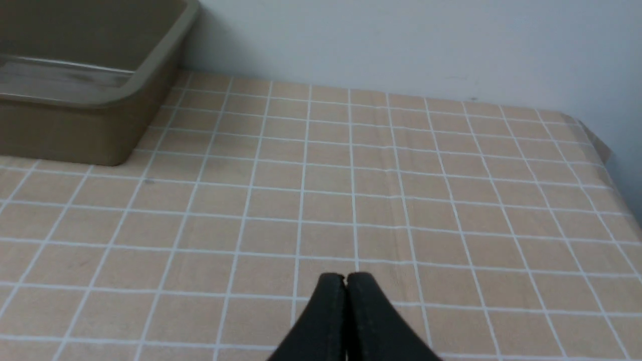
* **estimated depth of the spot at pixel (x=10, y=157):** 411 millimetres
* **the spot at pixel (x=570, y=150) depth estimate:** 523 millimetres
* **line length the spot at pixel (x=149, y=217) to the spot at pixel (x=472, y=183):** 304 millimetres
* **the spot at pixel (x=472, y=183) camera range:** 457 millimetres
* **the spot at pixel (x=414, y=264) depth (from camera):** 369 millimetres
* **Distance (the spot at pixel (x=133, y=325), the spot at pixel (x=570, y=150)):** 479 millimetres
* **more remote of the spot at pixel (x=549, y=205) and the spot at pixel (x=149, y=217):** The spot at pixel (x=549, y=205)
